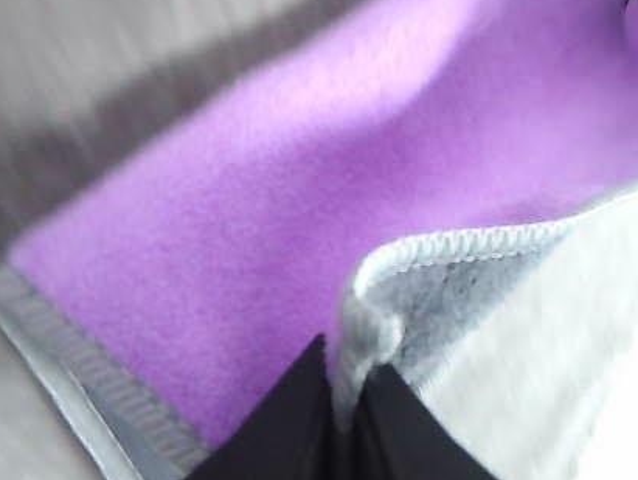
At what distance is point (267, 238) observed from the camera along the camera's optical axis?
173mm

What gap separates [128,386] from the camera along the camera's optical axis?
14.3 cm

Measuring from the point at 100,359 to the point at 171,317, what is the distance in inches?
0.69

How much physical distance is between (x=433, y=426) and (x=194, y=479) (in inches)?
1.20

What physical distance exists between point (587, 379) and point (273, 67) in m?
0.266

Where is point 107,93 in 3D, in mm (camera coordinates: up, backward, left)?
(32, -152, 46)

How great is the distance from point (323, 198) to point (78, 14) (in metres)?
0.074

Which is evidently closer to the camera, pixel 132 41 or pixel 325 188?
pixel 132 41

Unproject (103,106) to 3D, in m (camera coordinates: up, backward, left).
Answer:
(0.029, -0.152, 0.046)

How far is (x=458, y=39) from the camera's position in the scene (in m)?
0.228

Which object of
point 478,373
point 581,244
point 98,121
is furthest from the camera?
point 581,244

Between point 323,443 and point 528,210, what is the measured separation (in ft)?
0.451

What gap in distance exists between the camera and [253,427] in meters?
0.092

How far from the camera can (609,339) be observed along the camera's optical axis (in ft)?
1.272

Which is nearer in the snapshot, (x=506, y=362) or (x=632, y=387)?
(x=506, y=362)

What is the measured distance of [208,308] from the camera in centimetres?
16.0

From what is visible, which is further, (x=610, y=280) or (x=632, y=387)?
(x=632, y=387)

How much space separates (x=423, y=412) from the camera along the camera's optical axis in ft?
0.315

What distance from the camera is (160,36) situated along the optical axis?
0.161m

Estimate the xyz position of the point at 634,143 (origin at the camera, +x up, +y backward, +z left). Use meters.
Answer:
(0.032, -0.228, -0.103)

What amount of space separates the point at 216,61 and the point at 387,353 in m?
0.096

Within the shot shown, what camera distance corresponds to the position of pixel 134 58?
156 mm

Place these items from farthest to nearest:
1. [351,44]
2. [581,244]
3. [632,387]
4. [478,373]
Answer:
1. [632,387]
2. [581,244]
3. [478,373]
4. [351,44]
